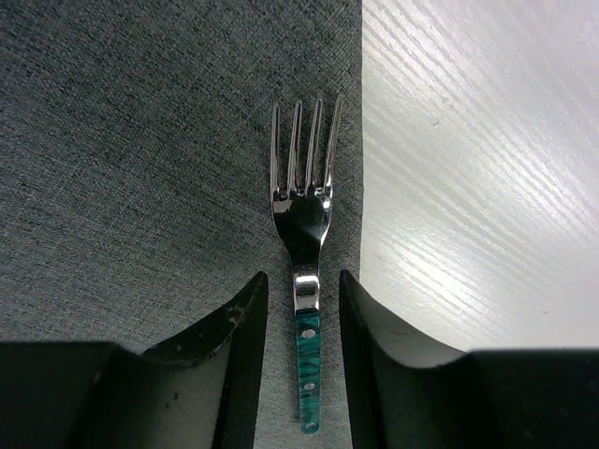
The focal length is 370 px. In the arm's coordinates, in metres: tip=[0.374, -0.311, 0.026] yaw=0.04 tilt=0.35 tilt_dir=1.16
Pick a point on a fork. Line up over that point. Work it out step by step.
Fork: pixel (304, 234)
Spot straight below the gripper: (298, 265)
Gap right in the image ≈ 0.003 m
Gap up in the image ≈ 0.016 m
Image right, in the arm's axes = (cos(yaw), sin(yaw)) = (cos(0.04), sin(0.04)) = (0.999, 0.040)
Image up, in the arm's axes = (-sin(yaw), cos(yaw)) = (-0.040, 0.999)
Move = gap right * image right + gap up * image up = 0.003 * (0.999, 0.040) + 0.016 * (-0.040, 0.999) = (0.002, 0.016) m
New position = tip + move = (0.374, -0.311) + (0.002, 0.016) = (0.376, -0.295) m
Distance to move = sqrt(0.002^2 + 0.016^2) = 0.016 m
Lined up to begin with (within 0.02 m)? 0.016 < 0.02, so yes
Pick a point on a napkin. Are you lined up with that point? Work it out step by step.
Napkin: pixel (139, 169)
Spot straight below the gripper: (298, 265)
Gap right in the image ≈ -0.053 m
Gap up in the image ≈ 0.045 m
Image right, in the arm's axes = (cos(yaw), sin(yaw)) = (cos(0.04), sin(0.04)) = (0.999, 0.040)
Image up, in the arm's axes = (-sin(yaw), cos(yaw)) = (-0.040, 0.999)
Move = gap right * image right + gap up * image up = -0.053 * (0.999, 0.040) + 0.045 * (-0.040, 0.999) = (-0.055, 0.043) m
New position = tip + move = (0.374, -0.311) + (-0.055, 0.043) = (0.319, -0.268) m
Distance to move = sqrt((-0.055)^2 + 0.043^2) = 0.070 m
Lined up (within 0.02 m)? 0.070 >= 0.02, so no
